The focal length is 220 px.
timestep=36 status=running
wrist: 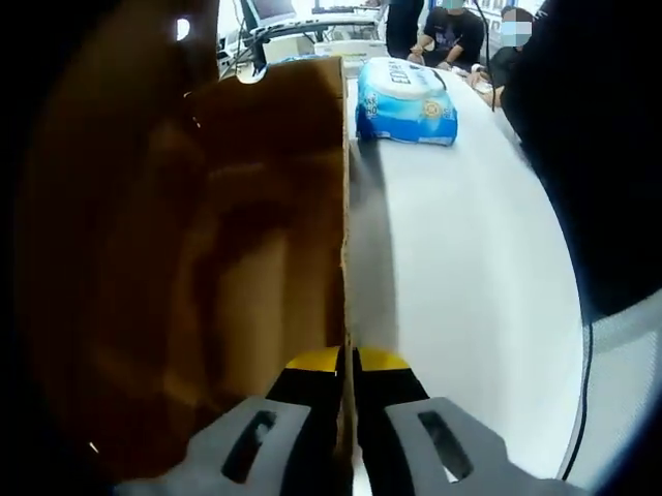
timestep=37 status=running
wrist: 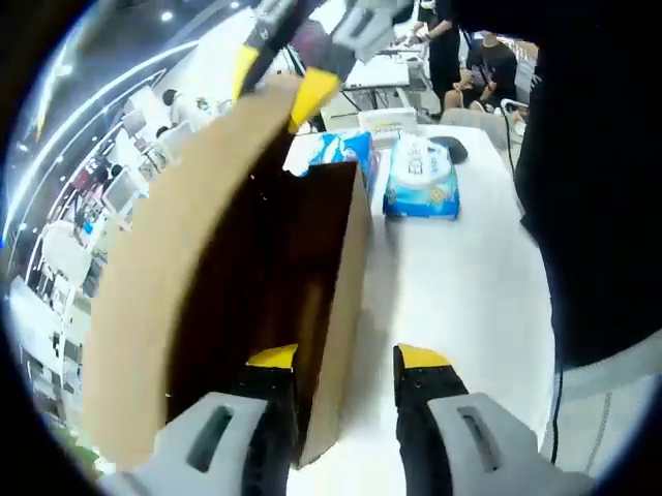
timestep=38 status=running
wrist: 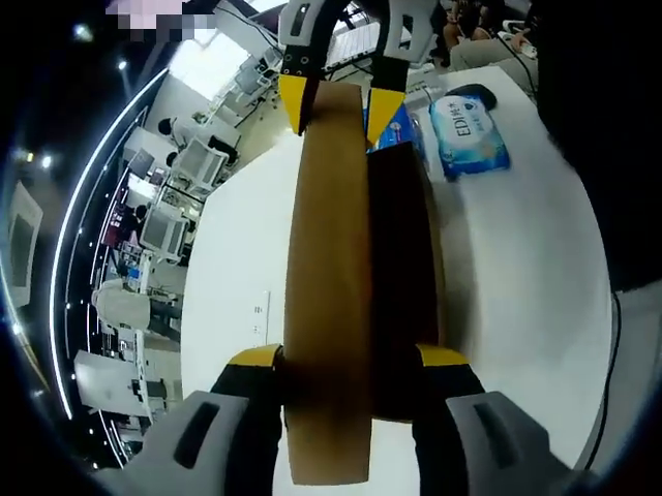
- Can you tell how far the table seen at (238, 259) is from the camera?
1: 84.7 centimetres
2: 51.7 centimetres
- 2
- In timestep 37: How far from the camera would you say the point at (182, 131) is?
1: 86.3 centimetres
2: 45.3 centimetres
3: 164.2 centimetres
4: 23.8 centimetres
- 3
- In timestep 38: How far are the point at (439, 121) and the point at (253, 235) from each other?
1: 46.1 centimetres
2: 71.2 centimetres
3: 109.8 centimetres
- 1
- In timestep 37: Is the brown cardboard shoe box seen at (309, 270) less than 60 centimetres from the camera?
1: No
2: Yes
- 2
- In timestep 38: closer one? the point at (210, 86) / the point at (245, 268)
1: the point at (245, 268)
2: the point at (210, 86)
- 1
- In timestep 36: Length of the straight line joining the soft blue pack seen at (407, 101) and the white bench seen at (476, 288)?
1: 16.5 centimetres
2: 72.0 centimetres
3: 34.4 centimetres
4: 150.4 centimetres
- 1
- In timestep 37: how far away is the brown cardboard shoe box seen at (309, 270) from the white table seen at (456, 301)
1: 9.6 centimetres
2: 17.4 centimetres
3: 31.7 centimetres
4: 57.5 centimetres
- 2
